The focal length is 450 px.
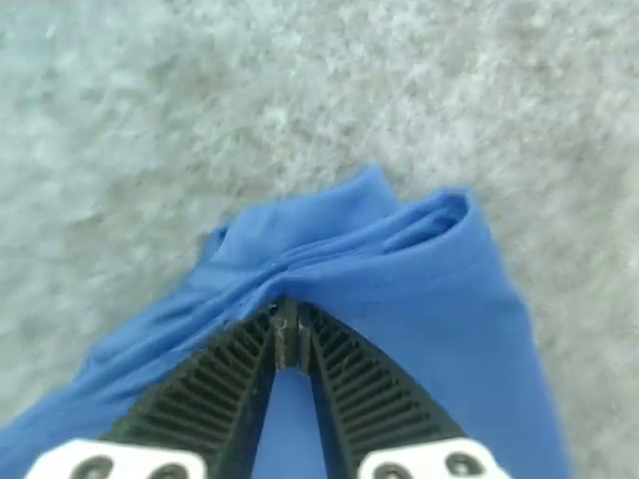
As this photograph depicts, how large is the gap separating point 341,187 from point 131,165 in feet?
0.192

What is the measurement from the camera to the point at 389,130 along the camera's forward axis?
0.127 m

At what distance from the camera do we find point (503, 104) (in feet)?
0.421

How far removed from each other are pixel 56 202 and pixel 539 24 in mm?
142

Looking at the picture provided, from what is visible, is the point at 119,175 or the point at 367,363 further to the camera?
the point at 119,175

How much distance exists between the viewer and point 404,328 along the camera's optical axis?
0.137m

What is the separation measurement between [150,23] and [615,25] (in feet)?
0.412

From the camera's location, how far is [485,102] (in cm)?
12.8

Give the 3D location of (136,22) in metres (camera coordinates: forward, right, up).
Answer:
(0.115, -0.049, 0.055)

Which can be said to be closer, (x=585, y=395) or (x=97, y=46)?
(x=97, y=46)

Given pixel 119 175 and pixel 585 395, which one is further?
pixel 585 395

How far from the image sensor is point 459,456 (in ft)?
0.251

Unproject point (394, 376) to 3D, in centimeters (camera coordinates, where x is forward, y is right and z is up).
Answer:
(9.9, 1.4, -3.0)

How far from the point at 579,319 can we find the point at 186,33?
149 mm

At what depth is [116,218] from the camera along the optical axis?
12.9 centimetres

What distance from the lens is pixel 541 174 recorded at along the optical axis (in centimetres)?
13.5

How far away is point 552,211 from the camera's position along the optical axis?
0.139m

